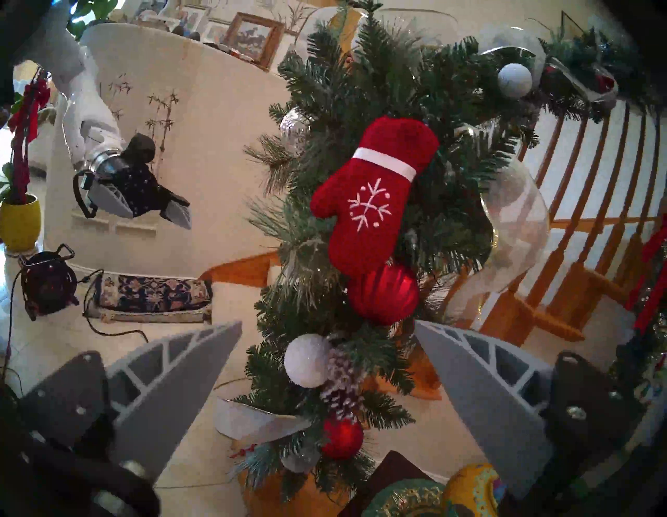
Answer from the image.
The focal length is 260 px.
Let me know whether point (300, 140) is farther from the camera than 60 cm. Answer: nope
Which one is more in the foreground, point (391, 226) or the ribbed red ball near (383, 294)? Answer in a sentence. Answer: Point (391, 226) and the ribbed red ball near (383, 294) differ in depth, and the closer of them is point (391, 226).
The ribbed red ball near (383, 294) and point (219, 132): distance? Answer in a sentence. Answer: distance from the ribbed red ball near (383, 294) to point (219, 132) is roughly 148.2 cm
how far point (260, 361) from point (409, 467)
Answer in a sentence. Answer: The segment joining point (260, 361) and point (409, 467) has a length of 32.0 cm.
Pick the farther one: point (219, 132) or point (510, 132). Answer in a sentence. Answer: Of the two, point (219, 132) and point (510, 132), the farther is point (219, 132).
